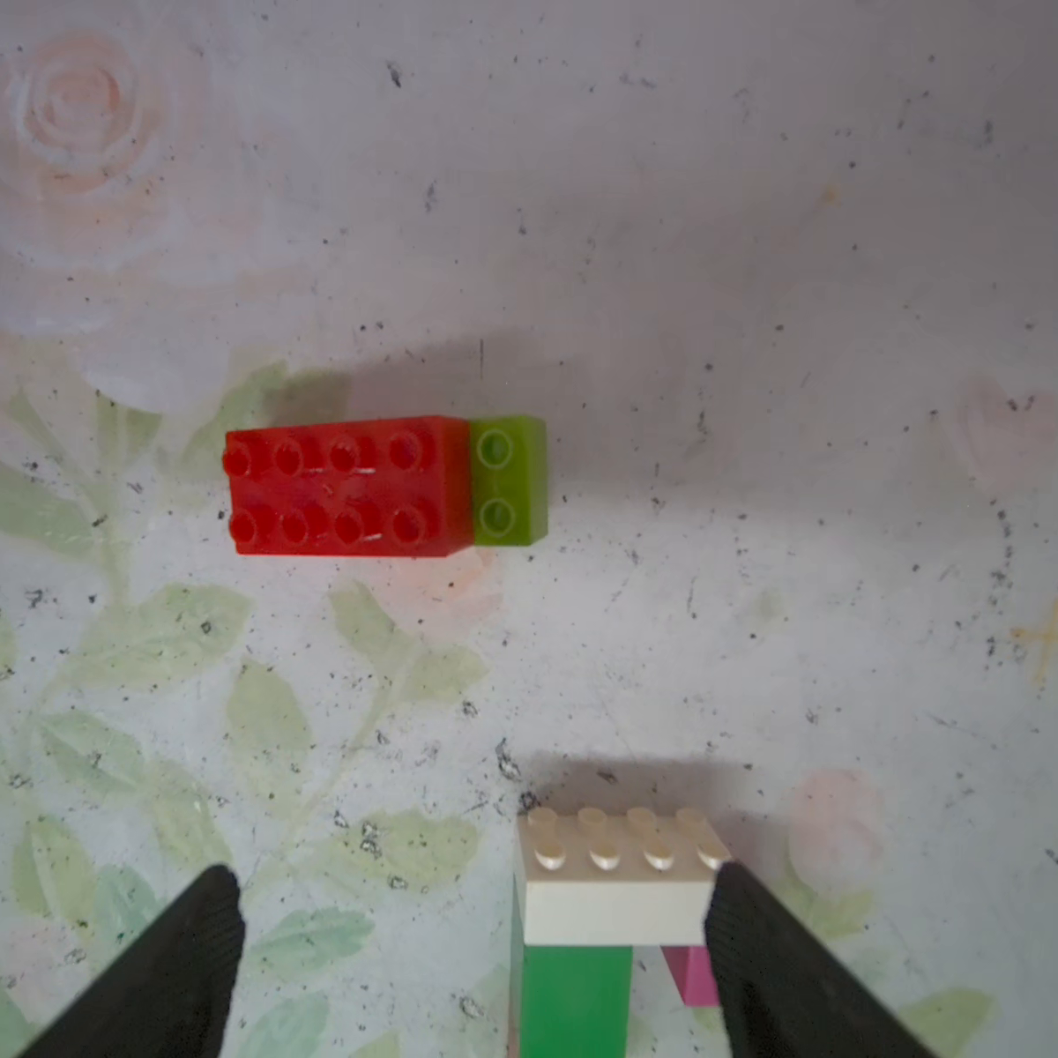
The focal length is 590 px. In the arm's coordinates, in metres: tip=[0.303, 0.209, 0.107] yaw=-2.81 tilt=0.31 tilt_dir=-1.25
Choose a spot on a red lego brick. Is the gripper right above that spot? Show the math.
Red lego brick: pixel (344, 487)
Spot straight below the gripper: (476, 671)
Gap right in the image: about -0.035 m
Gap up in the image: about 0.056 m
Image right, in the arm's axes = (cos(yaw), sin(yaw)) = (cos(-2.81), sin(-2.81)) = (-0.946, -0.326)
Image up, in the arm's axes = (-sin(yaw), cos(yaw)) = (0.326, -0.946)
Move = gap right * image right + gap up * image up = -0.035 * (-0.946, -0.326) + 0.056 * (0.326, -0.946) = (0.051, -0.042) m
Goal = tip + move = (0.303, 0.209) + (0.051, -0.042) = (0.354, 0.167) m
Distance to move = sqrt(0.051^2 + (-0.042)^2) = 0.066 m
Lined up (within 0.02 m)? 0.066 >= 0.02, so no
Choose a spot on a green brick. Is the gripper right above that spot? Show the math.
Green brick: pixel (509, 443)
Spot straight below the gripper: (476, 671)
Gap right in the image: about 0.007 m
Gap up in the image: about 0.067 m
Image right, in the arm's axes = (cos(yaw), sin(yaw)) = (cos(-2.81), sin(-2.81)) = (-0.946, -0.326)
Image up, in the arm's axes = (-sin(yaw), cos(yaw)) = (0.326, -0.946)
Move = gap right * image right + gap up * image up = 0.007 * (-0.946, -0.326) + 0.067 * (0.326, -0.946) = (0.015, -0.066) m
Goal = tip + move = (0.303, 0.209) + (0.015, -0.066) = (0.318, 0.143) m
Distance to move = sqrt(0.015^2 + (-0.066)^2) = 0.068 m
Lined up (within 0.02 m)? 0.068 >= 0.02, so no
